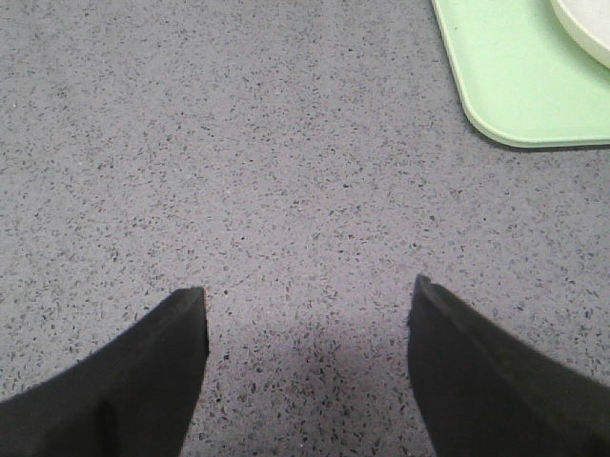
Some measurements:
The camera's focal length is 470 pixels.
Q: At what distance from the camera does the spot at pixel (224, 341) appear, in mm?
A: 230 millimeters, roughly.
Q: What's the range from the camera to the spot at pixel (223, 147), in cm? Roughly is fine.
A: It's roughly 29 centimeters from the lens.
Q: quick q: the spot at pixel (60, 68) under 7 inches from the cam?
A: no
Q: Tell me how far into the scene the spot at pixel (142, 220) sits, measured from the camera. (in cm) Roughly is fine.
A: That's 26 centimeters.
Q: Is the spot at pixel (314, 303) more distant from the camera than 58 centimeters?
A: no
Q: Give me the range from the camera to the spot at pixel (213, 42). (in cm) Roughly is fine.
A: The camera is 34 centimeters from the spot at pixel (213, 42).
